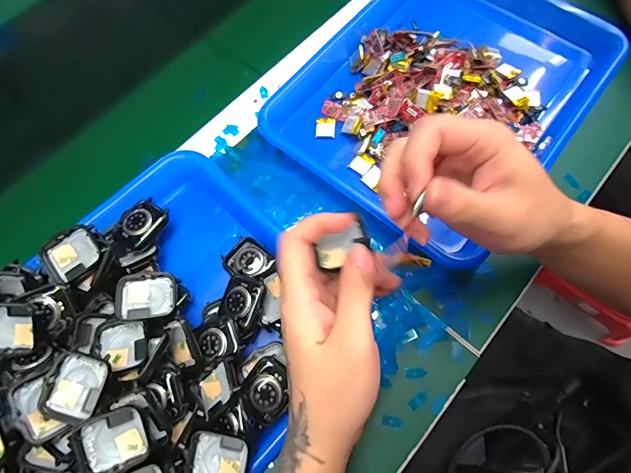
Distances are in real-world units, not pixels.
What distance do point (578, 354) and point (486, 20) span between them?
1.352 ft

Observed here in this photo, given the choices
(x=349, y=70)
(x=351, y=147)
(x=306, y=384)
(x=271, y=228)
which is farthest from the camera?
(x=349, y=70)

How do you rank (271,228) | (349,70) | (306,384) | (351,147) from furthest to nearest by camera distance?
(349,70) > (351,147) > (271,228) > (306,384)

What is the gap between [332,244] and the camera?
26.7cm

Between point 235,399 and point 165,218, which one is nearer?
point 235,399

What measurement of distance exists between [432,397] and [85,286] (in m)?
0.288

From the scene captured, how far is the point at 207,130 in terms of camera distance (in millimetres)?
398

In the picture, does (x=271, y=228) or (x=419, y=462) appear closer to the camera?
(x=271, y=228)

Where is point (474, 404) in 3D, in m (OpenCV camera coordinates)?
(0.177, 0.187, 0.429)

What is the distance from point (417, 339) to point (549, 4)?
0.390m

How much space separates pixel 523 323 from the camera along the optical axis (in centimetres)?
49.3

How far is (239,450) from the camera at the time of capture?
0.267 m

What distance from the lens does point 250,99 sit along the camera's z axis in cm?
41.1

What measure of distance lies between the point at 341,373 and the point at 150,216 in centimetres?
21.9

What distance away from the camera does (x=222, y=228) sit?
360 mm

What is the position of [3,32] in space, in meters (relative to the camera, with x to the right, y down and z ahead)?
(-0.431, -0.282, 0.532)

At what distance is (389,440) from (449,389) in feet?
0.206

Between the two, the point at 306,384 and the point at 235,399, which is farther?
the point at 235,399

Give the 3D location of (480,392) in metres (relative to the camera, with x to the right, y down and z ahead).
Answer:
(0.186, 0.177, 0.436)

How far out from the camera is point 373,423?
30.0 cm

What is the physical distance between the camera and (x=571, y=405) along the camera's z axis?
16.16 inches

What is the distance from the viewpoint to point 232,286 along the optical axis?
0.317 m
